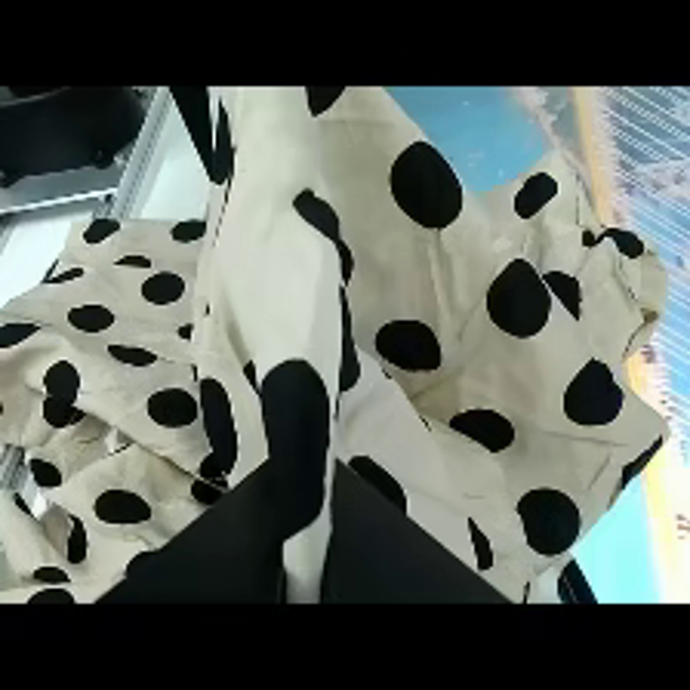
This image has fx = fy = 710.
Need depth of the surface at (663, 395) from the camera. I need it in centimeters. Format: JSON
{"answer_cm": 36.4}
Estimate the camera's range to the surface at (528, 198). I need it in centimeters. Format: JSON
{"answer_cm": 40.1}
What is the distance between the surface at (602, 291) and the surface at (97, 207), measured point to point in centimeters? Format: JSON
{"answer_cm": 44.8}
How far off is the surface at (602, 291) from whoever took this picture in centimeters? Format: JSON
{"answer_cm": 35.5}
Which one's further back, the surface at (35, 235) or the surface at (666, 263)? Format: JSON
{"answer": "surface at (35, 235)"}
How far is the surface at (97, 207) from me, looking through this camera in centimeters? Format: JSON
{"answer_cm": 63.4}
Check: the surface at (118, 198) nearer than 40 cm to camera? Format: JSON
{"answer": false}
